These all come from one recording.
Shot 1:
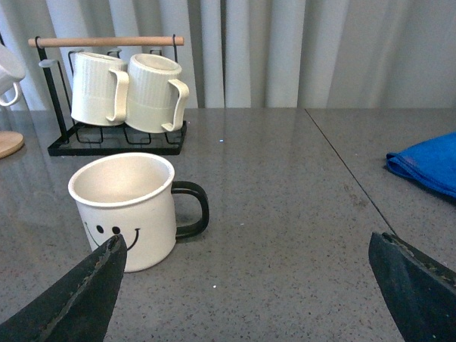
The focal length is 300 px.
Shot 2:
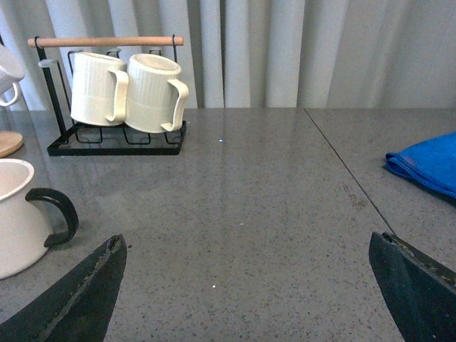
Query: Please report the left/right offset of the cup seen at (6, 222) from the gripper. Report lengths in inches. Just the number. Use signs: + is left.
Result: 7.5
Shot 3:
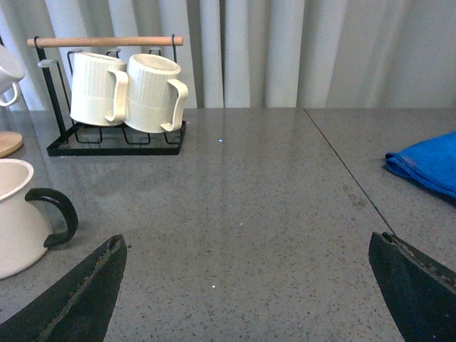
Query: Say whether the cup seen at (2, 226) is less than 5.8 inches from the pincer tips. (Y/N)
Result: N
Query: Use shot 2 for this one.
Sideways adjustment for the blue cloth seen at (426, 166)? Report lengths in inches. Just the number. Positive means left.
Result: -11.6
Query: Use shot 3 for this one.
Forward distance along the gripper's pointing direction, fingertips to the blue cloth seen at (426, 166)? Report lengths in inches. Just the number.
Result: 11.8
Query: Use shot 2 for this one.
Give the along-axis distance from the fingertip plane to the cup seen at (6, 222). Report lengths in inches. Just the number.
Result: 5.0
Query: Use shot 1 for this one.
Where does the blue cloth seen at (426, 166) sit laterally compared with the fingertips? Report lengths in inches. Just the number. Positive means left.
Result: -11.6
